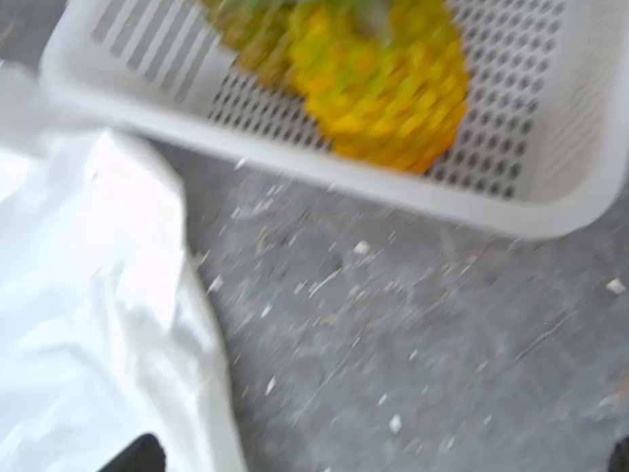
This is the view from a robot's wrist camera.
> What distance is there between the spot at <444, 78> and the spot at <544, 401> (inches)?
7.0
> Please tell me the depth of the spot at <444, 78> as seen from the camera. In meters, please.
0.228
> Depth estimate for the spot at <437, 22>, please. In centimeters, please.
21.7
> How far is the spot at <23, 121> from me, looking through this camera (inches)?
13.3
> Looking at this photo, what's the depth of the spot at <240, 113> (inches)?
14.7
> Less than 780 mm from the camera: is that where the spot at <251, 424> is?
yes
